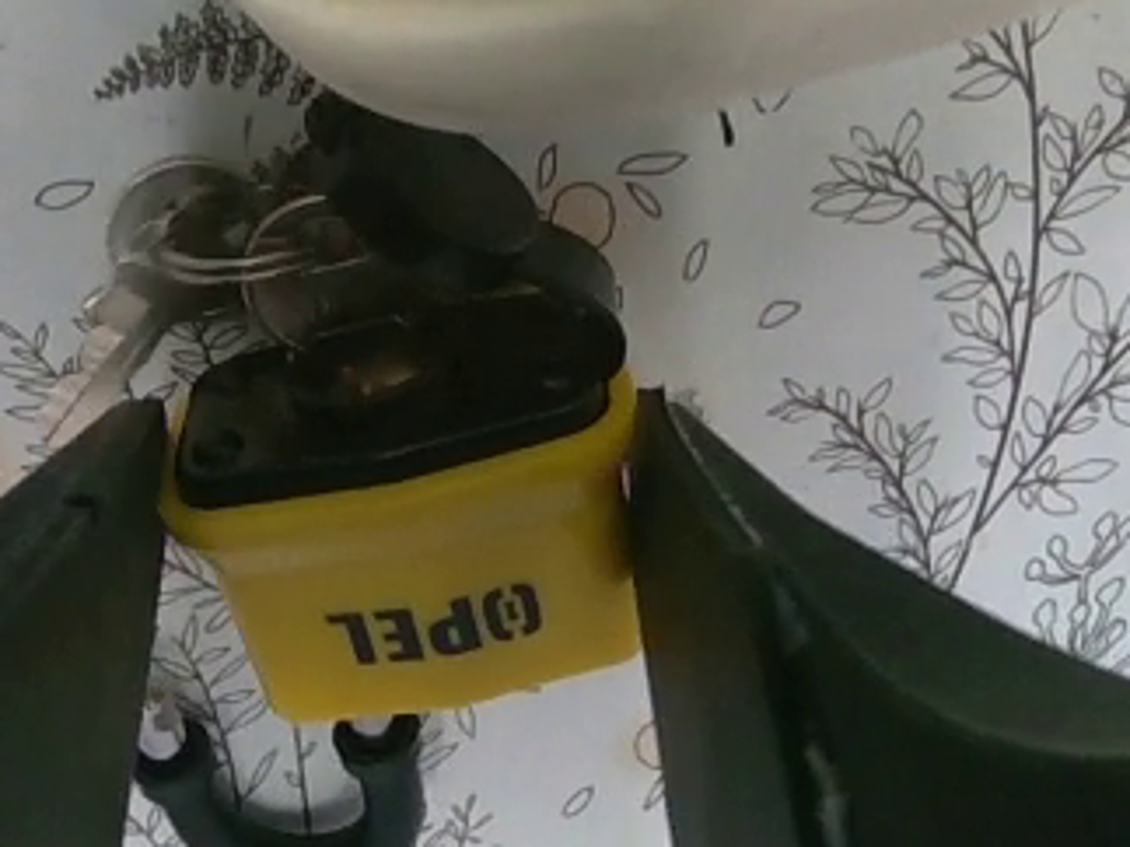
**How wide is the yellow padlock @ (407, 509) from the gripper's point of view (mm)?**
42 mm

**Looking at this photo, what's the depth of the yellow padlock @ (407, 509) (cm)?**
13.6 cm

